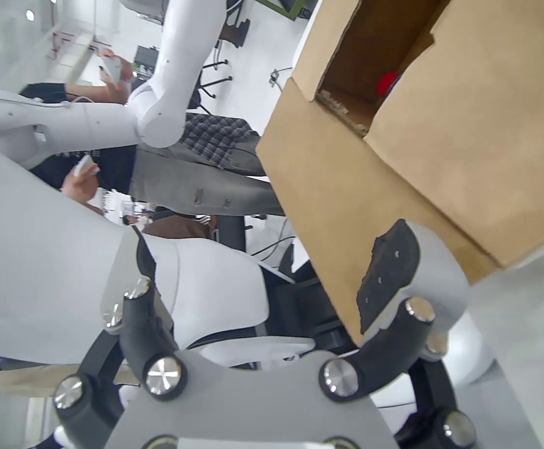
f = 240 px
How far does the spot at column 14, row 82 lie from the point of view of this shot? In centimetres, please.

That's 350.3 centimetres.

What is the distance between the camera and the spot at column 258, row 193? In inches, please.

Close to 37.4 inches.

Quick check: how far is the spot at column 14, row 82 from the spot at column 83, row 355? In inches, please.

That's roughly 236.6 inches.

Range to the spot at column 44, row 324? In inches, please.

I'd say 9.7 inches.

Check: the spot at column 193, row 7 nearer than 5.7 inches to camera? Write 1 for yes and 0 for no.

0

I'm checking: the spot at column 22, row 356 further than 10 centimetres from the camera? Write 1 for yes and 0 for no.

1

